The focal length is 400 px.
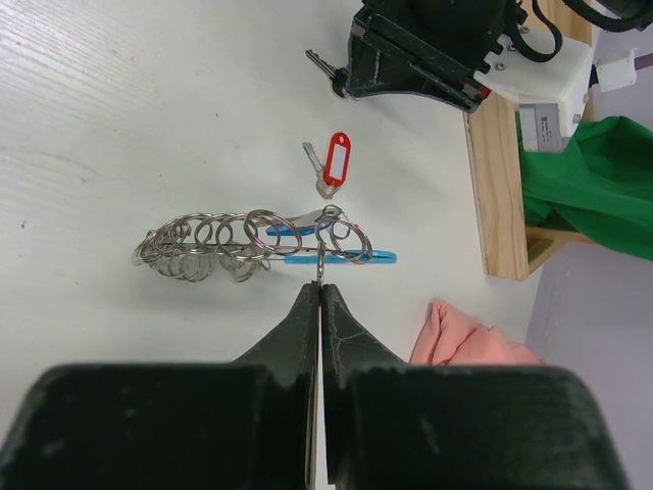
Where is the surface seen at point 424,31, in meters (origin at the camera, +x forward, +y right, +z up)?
(0.234, 0.058, 0.127)

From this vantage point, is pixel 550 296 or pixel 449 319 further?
pixel 550 296

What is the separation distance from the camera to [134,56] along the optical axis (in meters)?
0.245

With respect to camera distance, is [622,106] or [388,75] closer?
[388,75]

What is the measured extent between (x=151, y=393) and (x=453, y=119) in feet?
1.540

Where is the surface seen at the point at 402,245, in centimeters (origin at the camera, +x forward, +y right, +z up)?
(41.8, 8.0, 0.1)

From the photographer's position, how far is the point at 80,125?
0.231 metres

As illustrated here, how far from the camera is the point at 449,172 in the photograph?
0.453m

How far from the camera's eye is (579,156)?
1.578 feet

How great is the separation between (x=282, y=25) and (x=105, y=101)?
14.4cm

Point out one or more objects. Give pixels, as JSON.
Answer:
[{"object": "keyring", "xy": [235, 240]}]

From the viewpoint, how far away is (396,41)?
0.242m

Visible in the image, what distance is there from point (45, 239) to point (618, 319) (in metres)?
0.676

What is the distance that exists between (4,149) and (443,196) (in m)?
0.388

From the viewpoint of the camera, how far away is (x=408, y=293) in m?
0.432

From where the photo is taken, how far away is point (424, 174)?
427 mm

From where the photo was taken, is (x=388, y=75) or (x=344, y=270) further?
(x=344, y=270)

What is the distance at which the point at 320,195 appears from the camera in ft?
1.129
